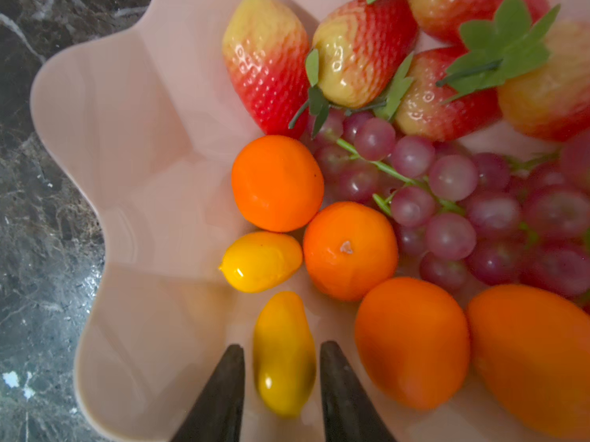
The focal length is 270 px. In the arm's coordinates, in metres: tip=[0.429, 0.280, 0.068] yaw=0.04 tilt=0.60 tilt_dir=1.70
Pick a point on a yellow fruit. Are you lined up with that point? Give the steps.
Yellow fruit: at (284, 354)
Where the gripper would land, going straight down: (279, 356)
Offset right in the image ≈ 0.002 m
Offset up in the image ≈ 0.003 m
Image right, in the arm's axes = (cos(yaw), sin(yaw)) = (cos(0.04), sin(0.04)) = (0.999, 0.040)
Image up, in the arm's axes = (-sin(yaw), cos(yaw)) = (-0.040, 0.999)
Move = offset right * image right + offset up * image up = 0.002 * (0.999, 0.040) + 0.003 * (-0.040, 0.999) = (0.002, 0.003) m
New position = tip + move = (0.429, 0.280) + (0.002, 0.003) = (0.431, 0.283) m
Distance to move = sqrt(0.002^2 + 0.003^2) = 0.004 m
Lined up (within 0.02 m)? 0.004 < 0.02, so yes
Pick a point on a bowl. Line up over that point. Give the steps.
Bowl: at (133, 143)
Where the gripper would land, going straight down: (279, 356)
Offset right in the image ≈ -0.060 m
Offset up in the image ≈ 0.074 m
Image right, in the arm's axes = (cos(yaw), sin(yaw)) = (cos(0.04), sin(0.04)) = (0.999, 0.040)
Image up, in the arm's axes = (-sin(yaw), cos(yaw)) = (-0.040, 0.999)
Move = offset right * image right + offset up * image up = -0.060 * (0.999, 0.040) + 0.074 * (-0.040, 0.999) = (-0.063, 0.072) m
New position = tip + move = (0.429, 0.280) + (-0.063, 0.072) = (0.366, 0.352) m
Distance to move = sqrt((-0.063)^2 + 0.072^2) = 0.096 m
Lined up already (within 0.02 m)? 0.096 >= 0.02, so no
